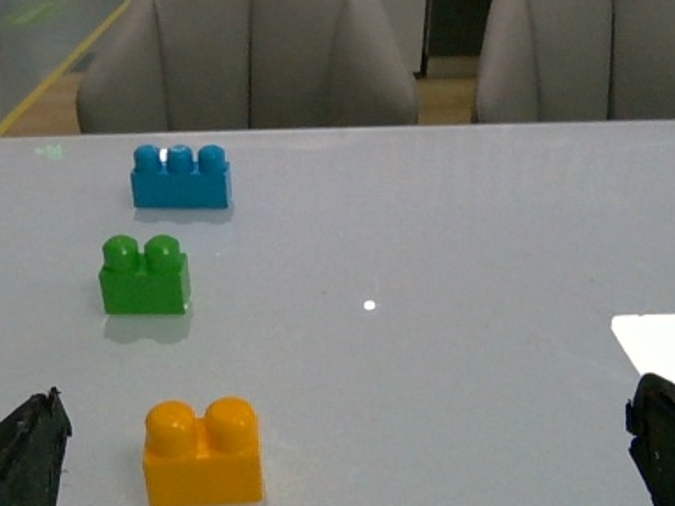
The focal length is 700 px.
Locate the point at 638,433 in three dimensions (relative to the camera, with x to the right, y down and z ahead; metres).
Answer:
(0.042, 0.025, 0.103)

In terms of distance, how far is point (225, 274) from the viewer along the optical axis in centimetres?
59.6

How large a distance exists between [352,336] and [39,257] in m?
0.298

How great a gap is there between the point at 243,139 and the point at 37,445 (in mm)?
809

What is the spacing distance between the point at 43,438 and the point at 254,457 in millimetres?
298

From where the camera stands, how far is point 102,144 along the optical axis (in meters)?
0.857

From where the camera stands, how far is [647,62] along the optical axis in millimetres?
999

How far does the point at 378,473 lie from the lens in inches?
16.43

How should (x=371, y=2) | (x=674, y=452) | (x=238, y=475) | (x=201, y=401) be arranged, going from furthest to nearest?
(x=371, y=2)
(x=201, y=401)
(x=238, y=475)
(x=674, y=452)

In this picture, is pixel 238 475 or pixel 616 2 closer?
pixel 238 475

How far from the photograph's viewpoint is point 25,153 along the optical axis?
83.0cm

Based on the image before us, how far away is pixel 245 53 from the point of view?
965 millimetres

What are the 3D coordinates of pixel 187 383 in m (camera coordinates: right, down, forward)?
(-0.103, 0.090, 0.476)

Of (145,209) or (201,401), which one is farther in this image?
(145,209)

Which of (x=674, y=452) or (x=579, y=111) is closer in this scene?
(x=674, y=452)

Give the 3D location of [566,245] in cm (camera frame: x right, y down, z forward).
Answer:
(20.5, -0.7, 65.7)

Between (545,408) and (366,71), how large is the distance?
593 mm

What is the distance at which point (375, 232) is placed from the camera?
2.195 feet

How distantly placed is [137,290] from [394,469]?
0.775ft

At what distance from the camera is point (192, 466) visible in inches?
14.63

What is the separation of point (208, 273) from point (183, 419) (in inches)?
9.43

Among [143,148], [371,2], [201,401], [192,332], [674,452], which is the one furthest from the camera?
[371,2]

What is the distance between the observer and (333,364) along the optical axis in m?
0.500
